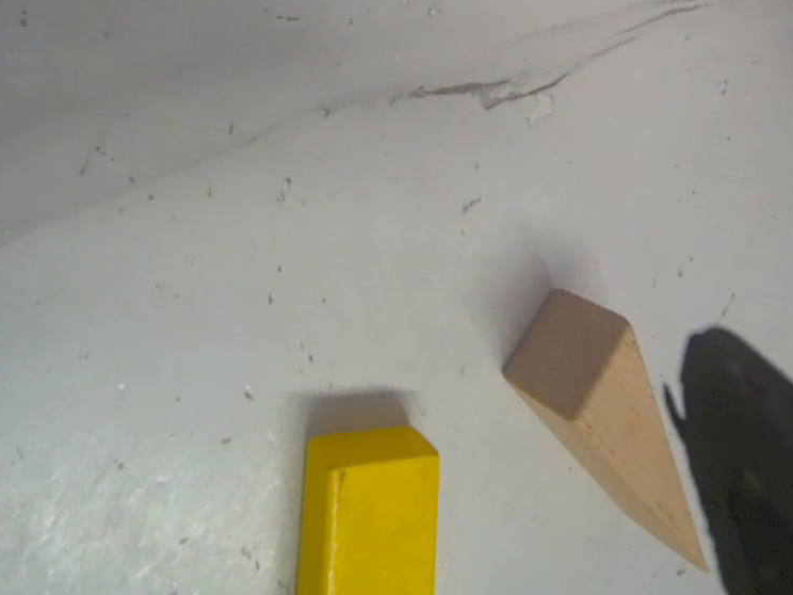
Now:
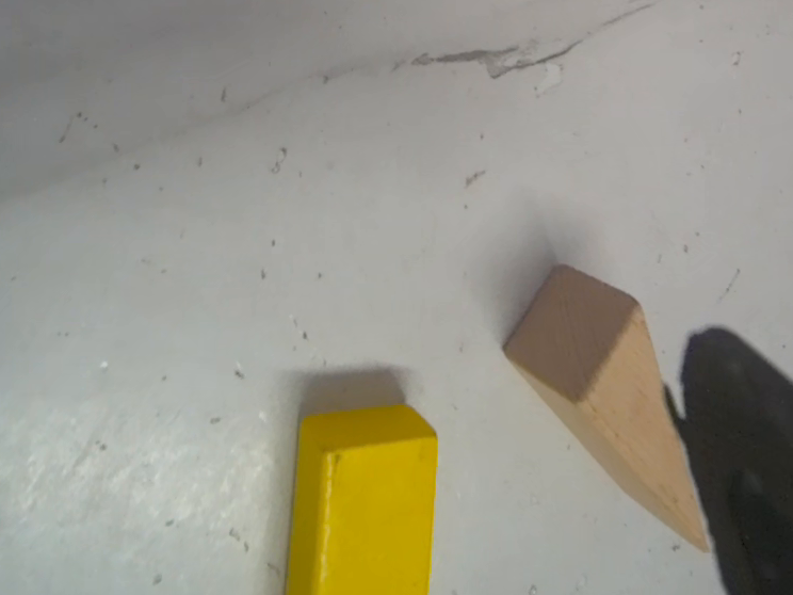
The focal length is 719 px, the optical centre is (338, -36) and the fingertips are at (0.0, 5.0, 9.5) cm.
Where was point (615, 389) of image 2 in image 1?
[609, 407]
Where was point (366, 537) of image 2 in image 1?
[371, 554]
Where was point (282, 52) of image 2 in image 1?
[286, 87]
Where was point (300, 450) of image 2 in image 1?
[307, 470]
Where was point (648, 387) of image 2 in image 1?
[642, 404]
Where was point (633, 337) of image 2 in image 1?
[625, 357]
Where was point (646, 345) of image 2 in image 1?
[638, 364]
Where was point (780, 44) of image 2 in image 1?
[766, 73]
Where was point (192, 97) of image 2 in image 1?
[201, 131]
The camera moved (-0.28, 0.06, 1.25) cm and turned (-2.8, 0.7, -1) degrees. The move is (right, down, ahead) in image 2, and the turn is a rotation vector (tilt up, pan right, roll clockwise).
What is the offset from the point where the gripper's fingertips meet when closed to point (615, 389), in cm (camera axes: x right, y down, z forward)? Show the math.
Match in image 1: (609, 407)
Lens distortion: small
Without the rotation = (609, 407) rotated by (2.8, -0.7, 1) degrees = (584, 362)
Parallax in x = 584 - 615 = -31 px
Pixels from centre = 584 - 338 = 246 px
Depth = (focal length * move right - pixels from centre * move ahead) / parallax = (719 * (-0.28) - 246 * 1.25) / (-31) = (-201.32 - 307.5) / (-31) = -508.82 / (-31) = 16.4 cm
Right of the camera ~ 6.3 cm
Down from the camera ~ 9.1 cm
From the fingertips = (right, down, depth) - fingertips = (6.3, 9.1, 16.4) - (0.0, 5.0, 9.5) = (6.3, 4.1, 6.9) cm
Would the fingertips close on that exact spot? no
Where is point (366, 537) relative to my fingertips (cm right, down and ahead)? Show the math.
Match in image 1: (371, 554)
Lens distortion: small
Without the rotation = (371, 554) rotated by (2.8, -0.7, 1) degrees = (352, 498)
Parallax in y = 498 - 537 = -39 px
Pixels from centre = 498 - (-36) = 534 px
Depth = (focal length * move down - pixels from centre * move ahead) / parallax = (719 * 0.06 - 534 * 1.25) / (-39) = (43.14 - 667.5) / (-39) = -624.36 / (-39) = 16.0 cm
Right of the camera ~ 0.6 cm
Down from the camera ~ 12.0 cm
From the fingertips = (right, down, depth) - fingertips = (0.6, 12.0, 16.0) - (0.0, 5.0, 9.5) = (0.6, 7.0, 6.5) cm
Would the fingertips close on that exact spot? no
